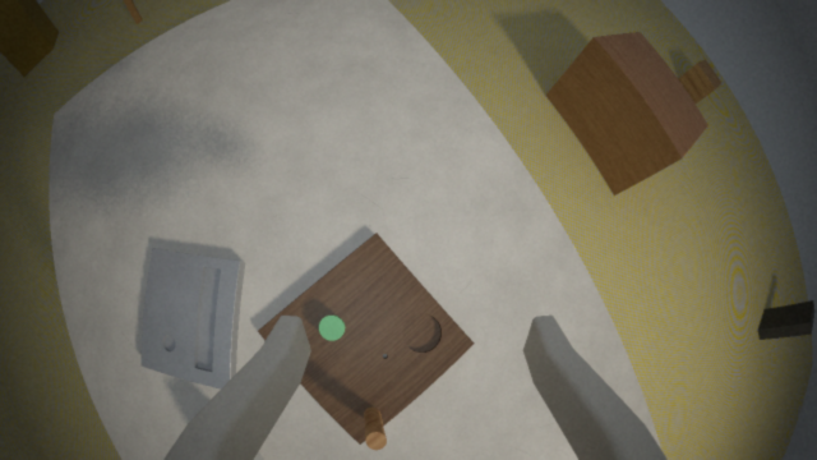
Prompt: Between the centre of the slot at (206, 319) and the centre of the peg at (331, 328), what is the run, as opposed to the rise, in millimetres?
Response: 105 mm

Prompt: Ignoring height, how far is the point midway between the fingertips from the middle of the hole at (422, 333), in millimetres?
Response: 29 mm

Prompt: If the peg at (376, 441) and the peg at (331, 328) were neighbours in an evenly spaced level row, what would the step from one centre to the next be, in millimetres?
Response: 76 mm

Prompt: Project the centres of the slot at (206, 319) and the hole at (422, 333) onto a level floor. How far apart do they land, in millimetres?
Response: 174 mm

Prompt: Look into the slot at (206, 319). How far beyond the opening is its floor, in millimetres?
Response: 6 mm

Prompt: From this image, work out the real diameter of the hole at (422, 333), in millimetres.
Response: 31 mm

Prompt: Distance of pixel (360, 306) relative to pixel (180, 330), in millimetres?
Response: 154 mm

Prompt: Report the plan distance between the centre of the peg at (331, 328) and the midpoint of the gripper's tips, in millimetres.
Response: 41 mm

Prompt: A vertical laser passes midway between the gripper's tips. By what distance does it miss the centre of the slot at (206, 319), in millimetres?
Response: 145 mm

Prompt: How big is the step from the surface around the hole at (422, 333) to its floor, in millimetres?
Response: 4 mm

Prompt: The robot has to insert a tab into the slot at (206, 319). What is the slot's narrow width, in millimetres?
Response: 17 mm

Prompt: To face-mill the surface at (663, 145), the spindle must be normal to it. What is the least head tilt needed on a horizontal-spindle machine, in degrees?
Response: 0°

